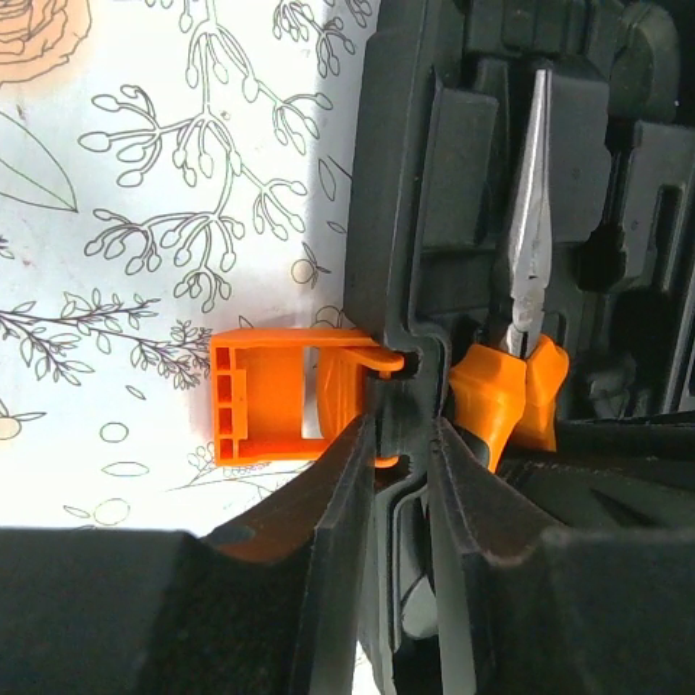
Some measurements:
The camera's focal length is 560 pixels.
**Question:** If a grasp were aimed at the exact centre of this view, on which side of the gripper would the pliers at column 506, row 382 be, right or left?
**Answer:** right

**Question:** A guess about which side of the orange latch at column 258, row 362 the pliers at column 506, row 382 is on turned out correct. Which side was guessed, right or left?
**Answer:** right

